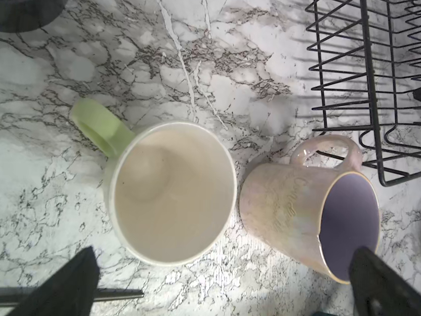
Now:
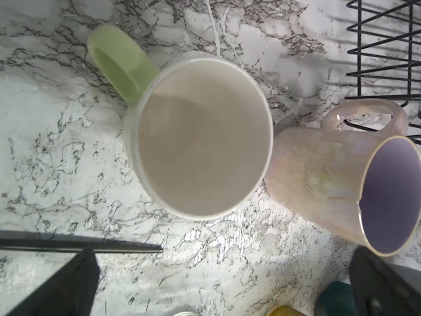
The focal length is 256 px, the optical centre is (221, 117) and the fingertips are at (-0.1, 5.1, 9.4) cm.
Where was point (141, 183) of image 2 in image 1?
[119, 233]
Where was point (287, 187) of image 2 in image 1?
[262, 222]
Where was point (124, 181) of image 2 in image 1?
[105, 229]
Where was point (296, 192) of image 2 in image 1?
[269, 227]
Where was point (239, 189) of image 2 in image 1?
[207, 235]
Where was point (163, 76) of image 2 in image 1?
[136, 142]
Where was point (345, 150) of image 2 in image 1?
[307, 187]
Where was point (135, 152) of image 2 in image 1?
[111, 208]
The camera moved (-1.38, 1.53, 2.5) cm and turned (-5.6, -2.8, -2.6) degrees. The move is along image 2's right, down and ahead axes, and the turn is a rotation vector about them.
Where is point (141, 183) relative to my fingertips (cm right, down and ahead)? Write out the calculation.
Same point in image 1: (119, 233)
Lens distortion: small, but non-square pixels can throw off triangulation
Depth by eye ≈ 12.3 cm
Right of the camera ≈ -3.9 cm
Down from the camera ≈ 3.0 cm
Offset = (right, down, depth) − fingertips = (-3.9, 3.0, 12.3) − (-0.1, 5.1, 9.4) = (-3.8, -2.1, 2.9) cm
Between the fingers? no
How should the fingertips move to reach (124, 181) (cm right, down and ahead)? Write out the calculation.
Same point in image 1: (105, 229)
Lens distortion: small, but non-square pixels can throw off triangulation
Depth by eye ≈ 21.6 cm
Right of the camera ≈ -8.3 cm
Down from the camera ≈ 5.1 cm
Offset = (right, down, depth) − fingertips = (-8.3, 5.1, 21.6) − (-0.1, 5.1, 9.4) = (-8.2, 0.0, 12.2) cm
Between the fingers? no
